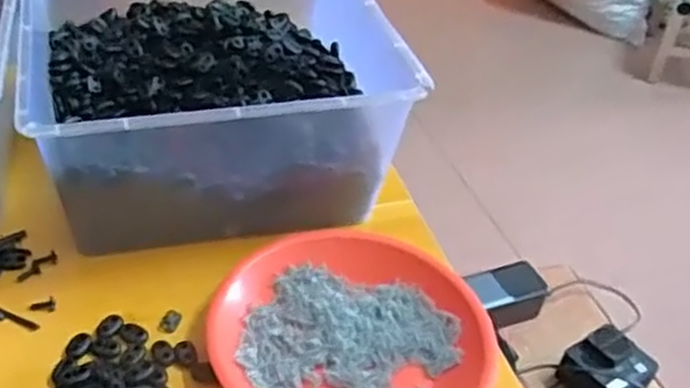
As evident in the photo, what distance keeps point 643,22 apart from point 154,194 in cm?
175.9

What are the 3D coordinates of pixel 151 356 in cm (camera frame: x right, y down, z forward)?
(-13.6, 11.4, 53.3)

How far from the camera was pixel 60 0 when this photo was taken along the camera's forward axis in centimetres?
72.1

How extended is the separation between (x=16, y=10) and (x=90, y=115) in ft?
0.359

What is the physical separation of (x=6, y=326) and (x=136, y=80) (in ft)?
0.847

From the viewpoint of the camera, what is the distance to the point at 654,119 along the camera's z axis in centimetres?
189.1

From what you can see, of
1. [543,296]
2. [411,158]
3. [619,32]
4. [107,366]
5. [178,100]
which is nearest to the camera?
[107,366]

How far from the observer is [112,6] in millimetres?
748

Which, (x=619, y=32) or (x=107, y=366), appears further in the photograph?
(x=619, y=32)

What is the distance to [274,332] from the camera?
556 millimetres

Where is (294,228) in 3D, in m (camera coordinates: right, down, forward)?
(-0.043, 0.028, 0.632)

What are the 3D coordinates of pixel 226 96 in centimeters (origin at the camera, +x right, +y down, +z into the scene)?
(-10.8, -8.8, 69.1)

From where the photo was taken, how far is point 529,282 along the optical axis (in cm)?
96.1

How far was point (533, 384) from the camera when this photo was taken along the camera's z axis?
89.4 cm

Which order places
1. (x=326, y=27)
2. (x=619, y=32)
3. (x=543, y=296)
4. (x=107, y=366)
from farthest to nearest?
(x=619, y=32) > (x=543, y=296) > (x=326, y=27) > (x=107, y=366)

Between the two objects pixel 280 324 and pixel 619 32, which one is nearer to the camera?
pixel 280 324

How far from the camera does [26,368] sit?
0.520 meters

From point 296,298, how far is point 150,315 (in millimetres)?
110

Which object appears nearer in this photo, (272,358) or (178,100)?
(272,358)

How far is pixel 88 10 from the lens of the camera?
2.426 feet

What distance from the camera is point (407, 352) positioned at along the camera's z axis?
1.829 feet

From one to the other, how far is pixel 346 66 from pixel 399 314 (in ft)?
0.831

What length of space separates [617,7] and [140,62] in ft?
5.383
